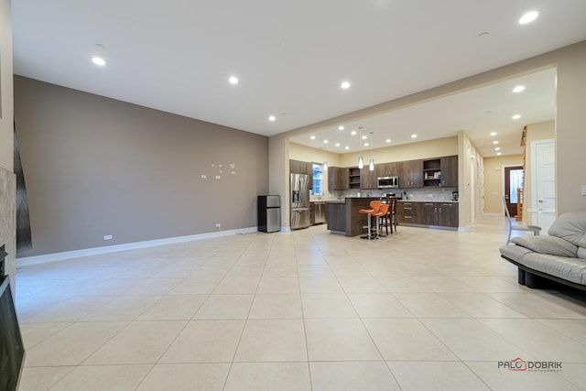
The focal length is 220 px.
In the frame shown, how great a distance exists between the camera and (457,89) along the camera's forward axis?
13.1ft

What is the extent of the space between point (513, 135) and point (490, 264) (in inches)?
250

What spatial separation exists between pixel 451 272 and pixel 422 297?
1179 mm

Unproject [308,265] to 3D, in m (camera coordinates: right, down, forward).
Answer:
(0.25, 1.15, 3.66)

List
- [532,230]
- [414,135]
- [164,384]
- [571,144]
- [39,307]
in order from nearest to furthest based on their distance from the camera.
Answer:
1. [164,384]
2. [39,307]
3. [571,144]
4. [532,230]
5. [414,135]

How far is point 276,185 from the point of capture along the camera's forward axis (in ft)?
24.2

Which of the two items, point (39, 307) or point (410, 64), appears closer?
point (39, 307)

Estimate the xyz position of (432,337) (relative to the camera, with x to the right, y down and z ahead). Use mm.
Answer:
(1113, 1132, 1770)

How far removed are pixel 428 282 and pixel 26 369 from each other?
3.80 m

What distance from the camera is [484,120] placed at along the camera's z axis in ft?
19.6

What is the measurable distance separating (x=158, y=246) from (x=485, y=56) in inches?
274

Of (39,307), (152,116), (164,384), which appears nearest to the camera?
(164,384)

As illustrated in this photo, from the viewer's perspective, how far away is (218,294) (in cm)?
259

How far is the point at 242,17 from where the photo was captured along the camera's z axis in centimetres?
256

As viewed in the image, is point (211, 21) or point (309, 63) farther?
point (309, 63)

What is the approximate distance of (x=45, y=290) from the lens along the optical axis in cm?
272

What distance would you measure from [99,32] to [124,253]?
3.76 meters

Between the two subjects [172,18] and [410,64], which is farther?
[410,64]

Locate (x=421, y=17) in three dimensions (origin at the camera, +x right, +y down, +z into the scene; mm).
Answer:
(1484, -2049, 2561)

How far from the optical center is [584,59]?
2.93 m

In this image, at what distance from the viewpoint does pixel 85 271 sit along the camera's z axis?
3.43m

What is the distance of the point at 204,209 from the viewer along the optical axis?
6.04 meters

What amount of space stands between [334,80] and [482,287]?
377cm
